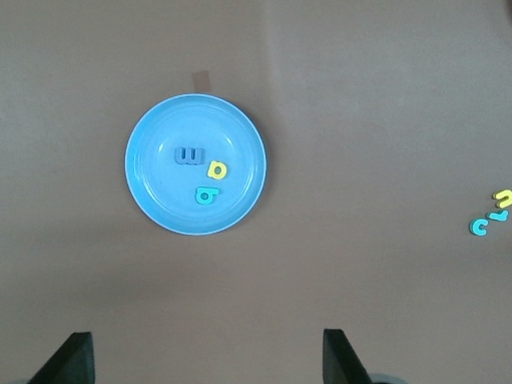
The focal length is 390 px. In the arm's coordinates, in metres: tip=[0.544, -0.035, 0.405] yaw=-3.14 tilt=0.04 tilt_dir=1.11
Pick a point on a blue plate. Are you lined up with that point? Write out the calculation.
Blue plate: pixel (194, 156)
Going straight down, the gripper lands at: (233, 198)
Error right in the image ≈ -0.054 m
Error up in the image ≈ 0.062 m
Image right, in the arm's axes = (cos(yaw), sin(yaw)) = (cos(-3.14), sin(-3.14)) = (-1.000, -0.002)
Image up, in the arm's axes = (-sin(yaw), cos(yaw)) = (0.002, -1.000)
Move = error right × image right + error up × image up = -0.054 × (-1.000, -0.002) + 0.062 × (0.002, -1.000) = (0.054, -0.062) m
Goal = tip + move = (0.544, -0.035) + (0.054, -0.062) = (0.598, -0.097) m
Distance to move = √(0.054² + (-0.062)²) = 0.082 m
Lined up (within 0.02 m)? 0.082 ≥ 0.02, so no
